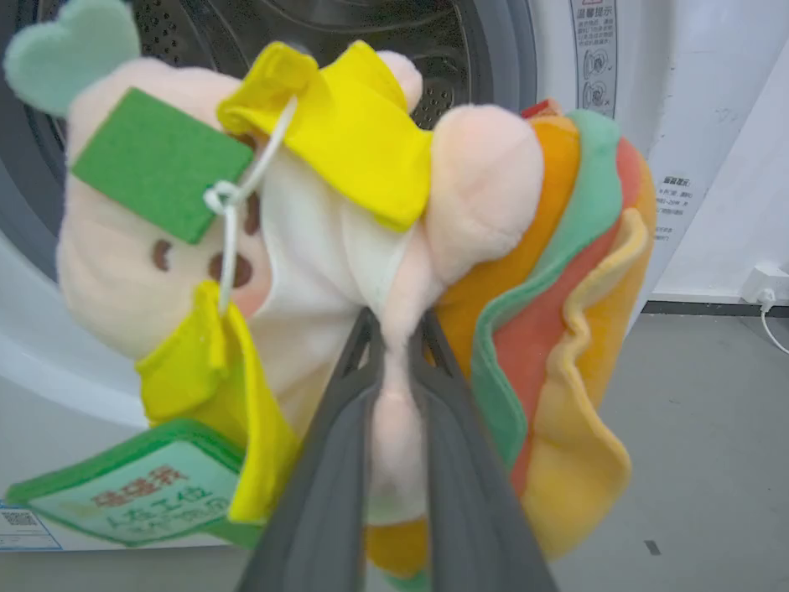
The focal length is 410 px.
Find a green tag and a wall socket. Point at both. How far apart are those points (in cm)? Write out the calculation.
Green tag: pixel (156, 156), depth ≈ 8.2 cm
Wall socket: pixel (766, 277), depth ≈ 104.0 cm
Offset across the image ≈ 99.8 cm
Depth offset = 104.0 - 8.2 = 95.8 cm
Distance = √(offset across the image² + depth offset²) = √(99.8² + 95.8²) = 138.3 cm
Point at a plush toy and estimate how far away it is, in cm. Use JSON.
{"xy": [271, 210], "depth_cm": 9.0}
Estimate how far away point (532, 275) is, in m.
0.10
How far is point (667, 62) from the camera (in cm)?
23.0
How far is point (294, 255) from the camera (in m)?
0.09
